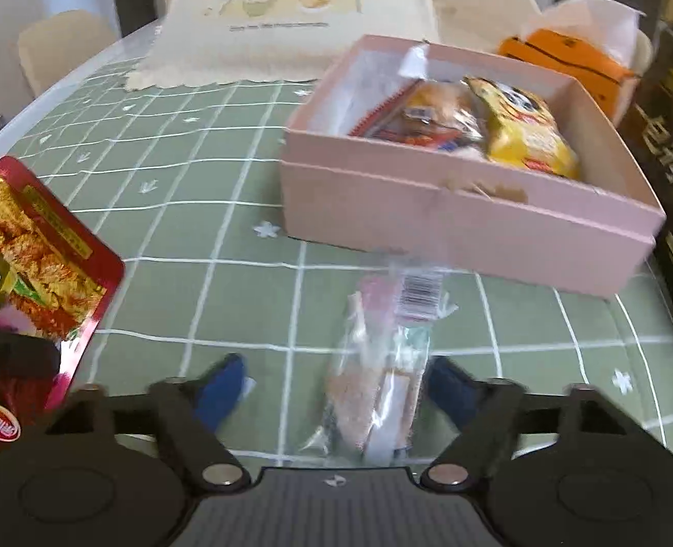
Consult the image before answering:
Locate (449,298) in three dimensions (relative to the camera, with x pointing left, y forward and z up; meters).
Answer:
(-0.056, 0.184, -0.013)

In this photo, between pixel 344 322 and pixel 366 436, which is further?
pixel 344 322

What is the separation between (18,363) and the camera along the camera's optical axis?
105 millimetres

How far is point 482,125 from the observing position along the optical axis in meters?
0.240

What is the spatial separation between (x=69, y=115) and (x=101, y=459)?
47.1cm

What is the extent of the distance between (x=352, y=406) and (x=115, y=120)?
1.198ft

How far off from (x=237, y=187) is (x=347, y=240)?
0.294 feet

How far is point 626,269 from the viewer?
0.163 meters

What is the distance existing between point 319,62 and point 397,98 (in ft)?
0.602

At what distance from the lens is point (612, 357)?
15.8cm

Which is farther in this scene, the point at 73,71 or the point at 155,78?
the point at 73,71

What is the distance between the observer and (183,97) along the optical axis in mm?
352

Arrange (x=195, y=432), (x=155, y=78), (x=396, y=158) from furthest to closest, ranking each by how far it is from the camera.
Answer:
(x=155, y=78) → (x=396, y=158) → (x=195, y=432)

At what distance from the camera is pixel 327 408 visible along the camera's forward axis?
0.147 metres

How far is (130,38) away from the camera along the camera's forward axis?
2.091 feet

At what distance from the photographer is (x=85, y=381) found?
14.8 cm

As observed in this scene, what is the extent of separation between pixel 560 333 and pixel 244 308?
0.525ft

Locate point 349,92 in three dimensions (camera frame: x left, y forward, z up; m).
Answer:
(-0.010, 0.267, 0.137)

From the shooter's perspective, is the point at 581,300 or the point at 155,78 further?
the point at 155,78

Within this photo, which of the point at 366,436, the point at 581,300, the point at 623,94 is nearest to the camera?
the point at 366,436

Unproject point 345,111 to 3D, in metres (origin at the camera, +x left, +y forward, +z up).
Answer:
(-0.006, 0.265, 0.120)

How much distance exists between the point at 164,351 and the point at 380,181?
0.415 ft

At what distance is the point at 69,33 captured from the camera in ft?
2.446
